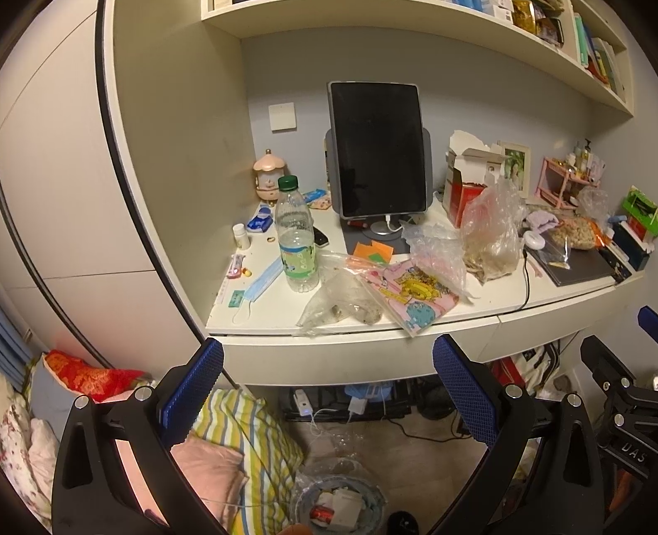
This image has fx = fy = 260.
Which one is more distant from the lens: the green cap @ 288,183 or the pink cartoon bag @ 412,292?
the pink cartoon bag
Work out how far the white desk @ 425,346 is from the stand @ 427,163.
42.0 cm
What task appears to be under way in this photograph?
Possibly tidying a cluttered surface
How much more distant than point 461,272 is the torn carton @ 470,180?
15.5 cm
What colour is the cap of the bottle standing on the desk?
Green
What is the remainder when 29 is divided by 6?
The remainder is 5.
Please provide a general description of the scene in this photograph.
The photograph shows a cluttered, curved desk built into a recess, with a shelf above it and assorted household items on its surface. Cushions and bedding lie at the lower left, and a waste bin stands on the floor beneath the desk. Dark gripper parts with blue pads extend into the view from the lower edge and right side.
